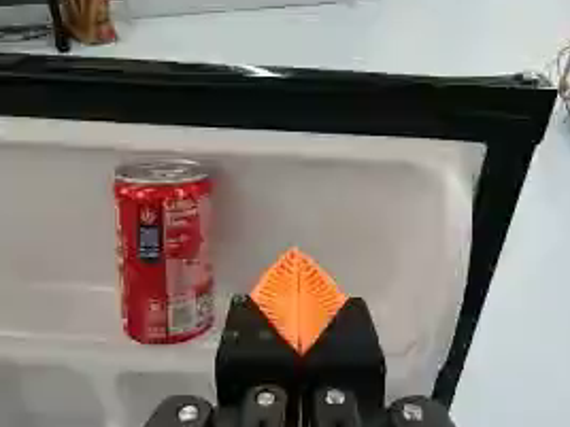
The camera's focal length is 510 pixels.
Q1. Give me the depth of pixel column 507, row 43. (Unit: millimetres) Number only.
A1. 3249

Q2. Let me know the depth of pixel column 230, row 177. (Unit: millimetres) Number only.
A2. 319

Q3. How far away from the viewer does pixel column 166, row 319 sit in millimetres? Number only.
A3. 318

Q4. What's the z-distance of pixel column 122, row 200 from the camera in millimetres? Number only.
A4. 283

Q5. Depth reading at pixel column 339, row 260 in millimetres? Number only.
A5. 350

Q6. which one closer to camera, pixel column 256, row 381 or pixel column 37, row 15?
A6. pixel column 256, row 381

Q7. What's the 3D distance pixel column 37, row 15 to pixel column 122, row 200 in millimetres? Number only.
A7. 3423

